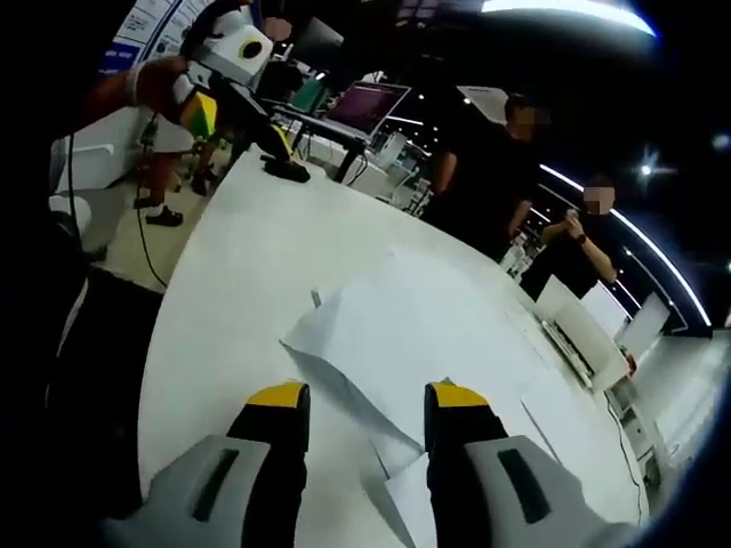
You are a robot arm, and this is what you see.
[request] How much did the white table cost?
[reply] Can't tell from the photo
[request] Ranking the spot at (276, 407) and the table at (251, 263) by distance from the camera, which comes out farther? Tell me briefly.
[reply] the table at (251, 263)
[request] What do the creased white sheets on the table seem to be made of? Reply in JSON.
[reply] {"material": "paper"}
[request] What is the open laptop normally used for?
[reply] Computing, such as typing and browsing
